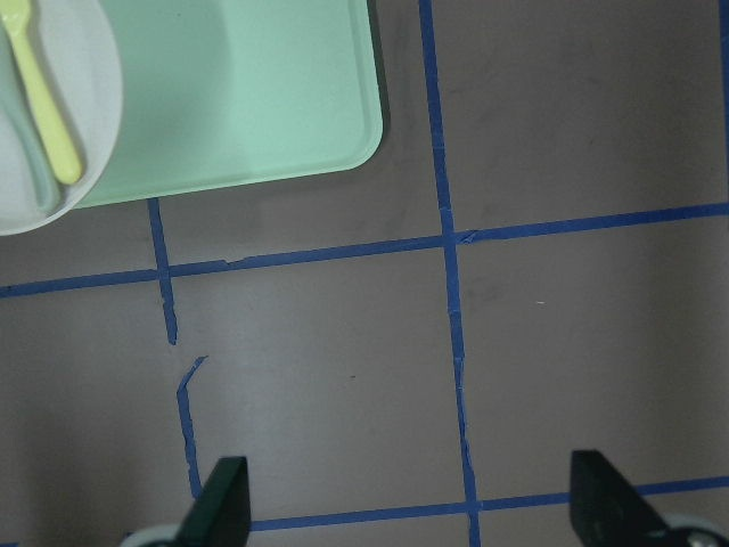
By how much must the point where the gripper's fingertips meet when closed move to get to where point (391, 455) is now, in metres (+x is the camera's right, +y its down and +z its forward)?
(0.010, 0.103, 0.314)

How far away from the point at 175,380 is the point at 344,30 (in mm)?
329

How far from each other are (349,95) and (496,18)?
0.132m

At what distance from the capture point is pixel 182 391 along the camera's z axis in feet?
1.539

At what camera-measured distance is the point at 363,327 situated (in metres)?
0.459

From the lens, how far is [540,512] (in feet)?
1.572

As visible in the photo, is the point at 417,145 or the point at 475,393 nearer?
the point at 417,145

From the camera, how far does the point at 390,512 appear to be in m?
0.482

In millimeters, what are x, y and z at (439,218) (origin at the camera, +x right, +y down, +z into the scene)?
(61, -48, 445)

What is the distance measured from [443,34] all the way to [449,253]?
17.7 cm

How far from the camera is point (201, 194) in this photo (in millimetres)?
445

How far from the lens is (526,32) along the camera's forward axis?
42.3 centimetres

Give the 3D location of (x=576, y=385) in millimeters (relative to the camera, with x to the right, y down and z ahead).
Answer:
(185, 97, 462)

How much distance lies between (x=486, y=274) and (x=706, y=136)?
0.690 feet

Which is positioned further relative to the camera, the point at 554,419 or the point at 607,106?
the point at 554,419

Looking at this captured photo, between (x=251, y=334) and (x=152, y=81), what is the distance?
0.224m

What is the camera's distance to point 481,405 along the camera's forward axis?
0.466 metres

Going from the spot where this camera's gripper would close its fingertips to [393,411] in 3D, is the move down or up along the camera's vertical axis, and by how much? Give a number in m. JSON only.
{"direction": "down", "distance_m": 0.063}

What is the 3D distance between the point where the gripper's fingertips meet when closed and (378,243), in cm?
30.0

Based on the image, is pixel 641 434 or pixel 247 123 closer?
pixel 247 123

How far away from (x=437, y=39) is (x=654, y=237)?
0.800ft

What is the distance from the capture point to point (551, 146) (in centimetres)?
43.5

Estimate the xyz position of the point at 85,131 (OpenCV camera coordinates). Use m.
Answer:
(-0.192, -0.099, 0.361)

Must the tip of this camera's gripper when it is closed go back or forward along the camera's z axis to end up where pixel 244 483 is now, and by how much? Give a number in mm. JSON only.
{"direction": "back", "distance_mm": 18}

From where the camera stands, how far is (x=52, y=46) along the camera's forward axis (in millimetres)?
355
